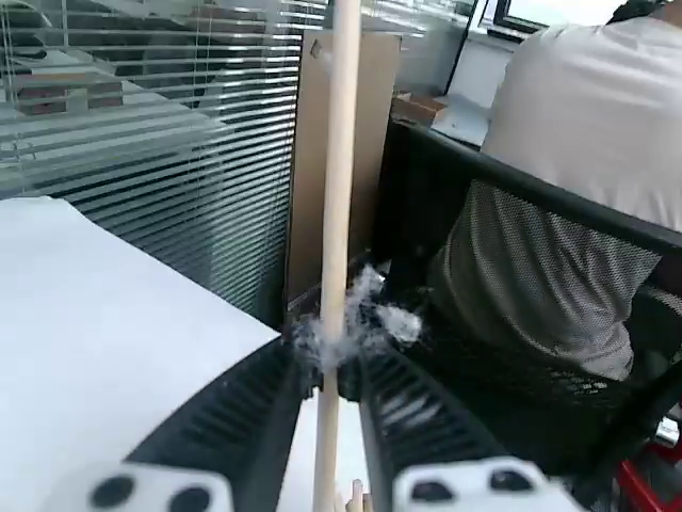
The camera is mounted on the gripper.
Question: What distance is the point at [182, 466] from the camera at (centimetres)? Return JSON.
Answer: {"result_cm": 8.2}

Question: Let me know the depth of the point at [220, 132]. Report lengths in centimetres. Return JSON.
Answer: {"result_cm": 106.4}

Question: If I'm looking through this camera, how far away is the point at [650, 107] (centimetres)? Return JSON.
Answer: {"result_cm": 64.1}

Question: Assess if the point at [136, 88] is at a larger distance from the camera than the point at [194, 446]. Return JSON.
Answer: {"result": true}

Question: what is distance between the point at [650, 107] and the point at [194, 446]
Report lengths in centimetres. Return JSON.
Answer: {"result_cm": 73.7}

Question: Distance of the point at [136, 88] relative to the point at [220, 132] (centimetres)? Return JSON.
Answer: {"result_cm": 21.8}

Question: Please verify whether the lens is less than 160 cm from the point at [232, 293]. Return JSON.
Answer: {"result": true}

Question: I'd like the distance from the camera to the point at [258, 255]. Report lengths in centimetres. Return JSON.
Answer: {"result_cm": 133.6}

